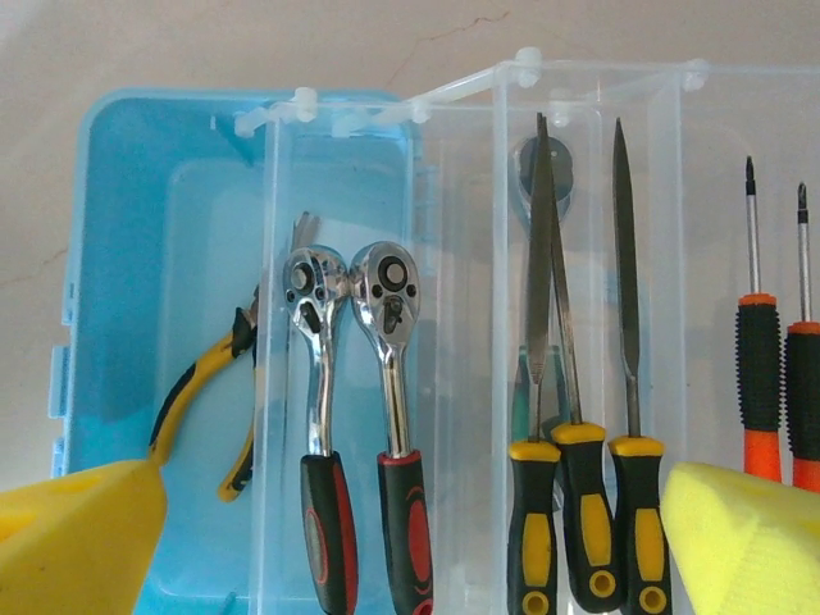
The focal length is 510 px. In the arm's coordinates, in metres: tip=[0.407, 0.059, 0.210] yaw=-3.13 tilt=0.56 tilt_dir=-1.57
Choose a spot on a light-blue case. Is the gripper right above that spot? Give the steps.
Light-blue case: at (130, 256)
Spot straight below the gripper: (411, 417)
Error right in the picture ≈ -0.144 m
Error up in the picture ≈ 0.073 m
Picture right, in the arm's axes = (cos(yaw), sin(yaw)) = (cos(-3.13), sin(-3.13)) = (-1.000, -0.012)
Picture up, in the arm's axes = (-sin(yaw), cos(yaw)) = (0.012, -1.000)
Move = error right × picture right + error up × picture up = -0.144 × (-1.000, -0.012) + 0.073 × (0.012, -1.000) = (0.145, -0.071) m
Goal = tip + move = (0.407, 0.059) + (0.145, -0.071) = (0.552, -0.012) m
Length of the move = √(0.145² + (-0.071)²) = 0.161 m
Lined up (within 0.02 m)? 0.161 ≥ 0.02, so no
